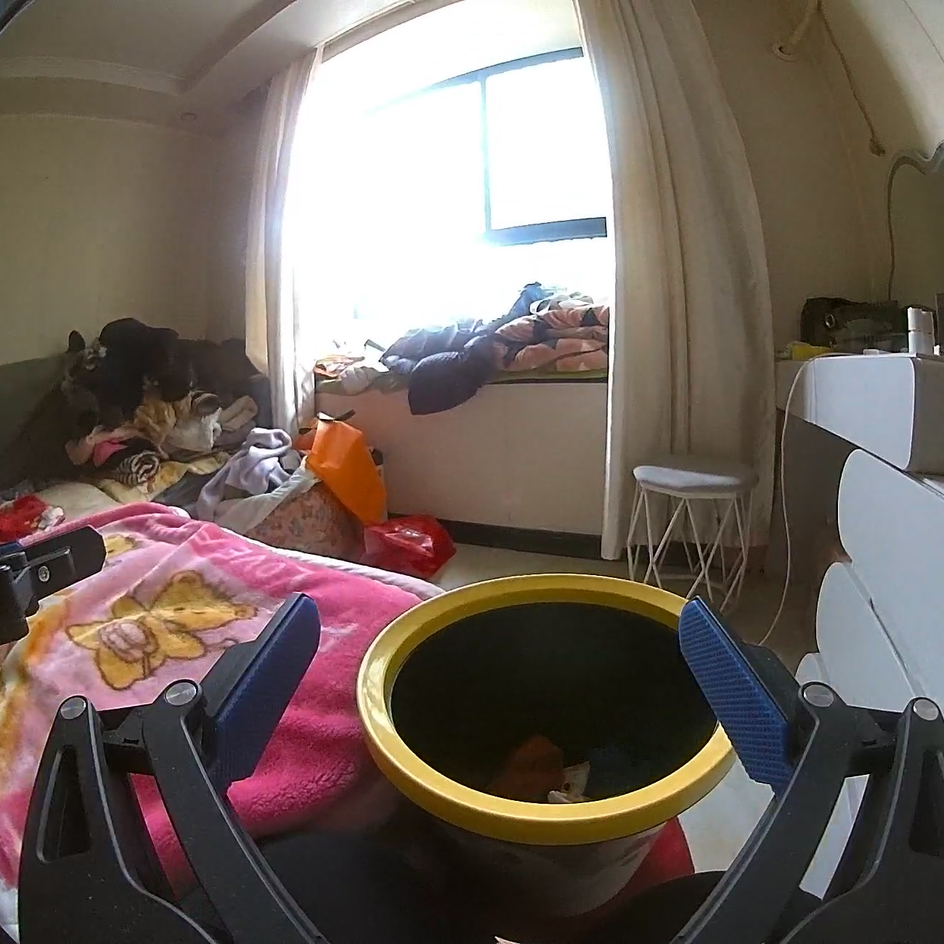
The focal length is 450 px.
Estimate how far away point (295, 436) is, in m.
1.77
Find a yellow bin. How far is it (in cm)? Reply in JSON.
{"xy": [574, 660], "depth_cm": 38.7}
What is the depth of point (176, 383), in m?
1.45
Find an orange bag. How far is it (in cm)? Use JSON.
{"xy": [340, 457], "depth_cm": 158.9}
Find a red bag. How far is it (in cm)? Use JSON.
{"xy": [412, 545], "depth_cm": 157.8}
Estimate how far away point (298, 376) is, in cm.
187.2
